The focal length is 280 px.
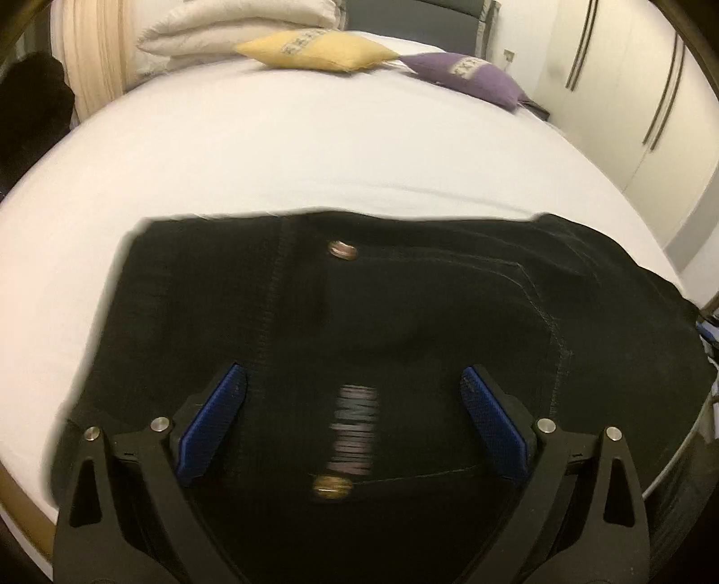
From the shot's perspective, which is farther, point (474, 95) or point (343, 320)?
point (474, 95)

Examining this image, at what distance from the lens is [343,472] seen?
88 mm

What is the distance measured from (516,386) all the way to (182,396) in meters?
0.153

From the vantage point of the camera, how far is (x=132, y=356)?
0.352 ft

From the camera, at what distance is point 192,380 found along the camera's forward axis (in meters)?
0.106

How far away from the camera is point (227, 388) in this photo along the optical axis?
9.1 cm

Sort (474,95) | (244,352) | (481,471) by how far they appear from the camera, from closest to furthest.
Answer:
1. (481,471)
2. (244,352)
3. (474,95)

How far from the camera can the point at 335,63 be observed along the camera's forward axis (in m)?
0.571

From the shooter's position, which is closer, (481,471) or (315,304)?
(481,471)

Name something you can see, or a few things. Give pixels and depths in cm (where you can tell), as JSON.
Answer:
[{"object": "folded cream duvet", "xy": [234, 32]}, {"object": "yellow cushion", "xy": [314, 49]}, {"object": "purple cushion", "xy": [472, 74], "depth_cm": 60.5}, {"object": "white bed", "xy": [314, 157]}, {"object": "metal button", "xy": [341, 248]}]

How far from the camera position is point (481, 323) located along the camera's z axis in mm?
128

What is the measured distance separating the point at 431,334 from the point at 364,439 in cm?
5.6

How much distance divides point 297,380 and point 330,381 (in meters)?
0.014

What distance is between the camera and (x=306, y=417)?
101mm

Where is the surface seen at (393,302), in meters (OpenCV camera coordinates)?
(0.020, 0.003, 0.134)

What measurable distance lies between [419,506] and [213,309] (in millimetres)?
125

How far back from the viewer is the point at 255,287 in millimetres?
134

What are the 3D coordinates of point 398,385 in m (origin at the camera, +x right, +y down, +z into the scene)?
(0.020, 0.037, 0.112)
